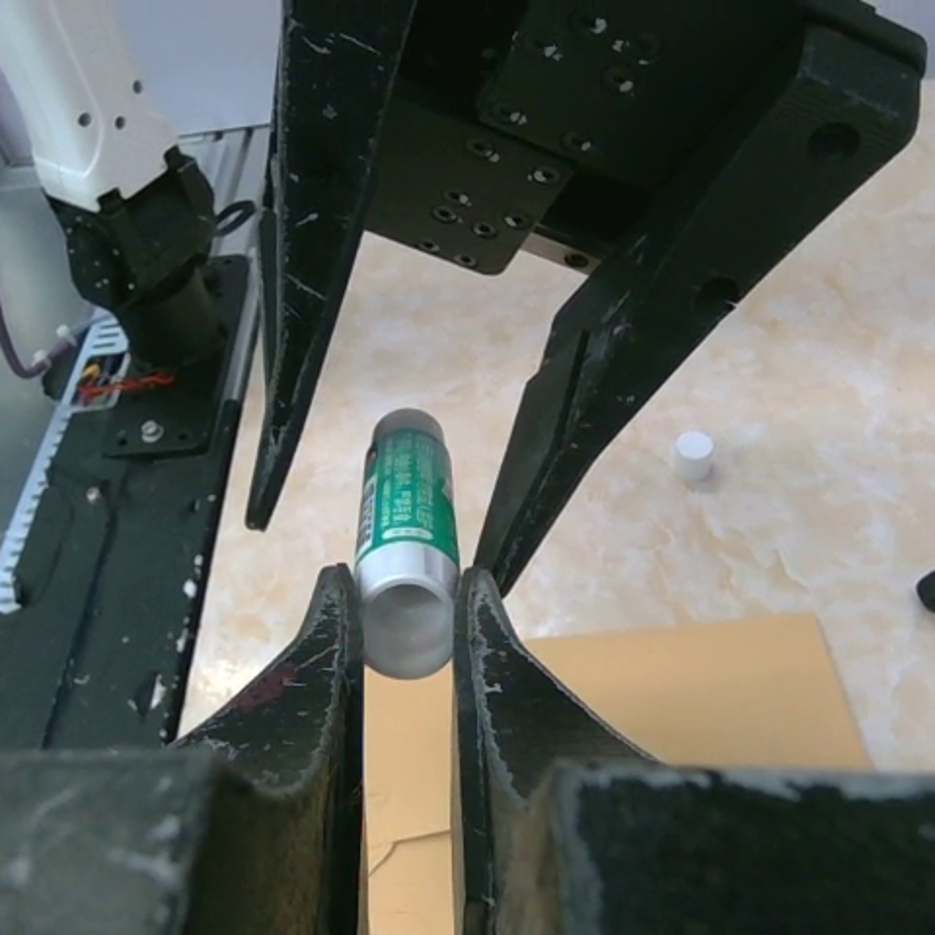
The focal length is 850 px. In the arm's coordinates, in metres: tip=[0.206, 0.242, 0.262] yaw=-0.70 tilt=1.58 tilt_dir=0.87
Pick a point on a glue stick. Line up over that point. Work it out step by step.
Glue stick: at (404, 534)
Spot straight below the gripper: (420, 589)
Offset right in the image ≈ -0.002 m
Offset up in the image ≈ 0.004 m
Image right, in the arm's axes = (cos(yaw), sin(yaw)) = (cos(-0.70), sin(-0.70)) = (0.765, -0.644)
Image up, in the arm's axes = (-sin(yaw), cos(yaw)) = (0.644, 0.765)
Move = offset right * image right + offset up * image up = -0.002 * (0.765, -0.644) + 0.004 * (0.644, 0.765) = (0.001, 0.004) m
Goal = tip + move = (0.206, 0.242) + (0.001, 0.004) = (0.207, 0.246) m
Distance to move = sqrt(0.001^2 + 0.004^2) = 0.004 m
Lined up to begin with (within 0.02 m)? 0.004 < 0.02, so yes
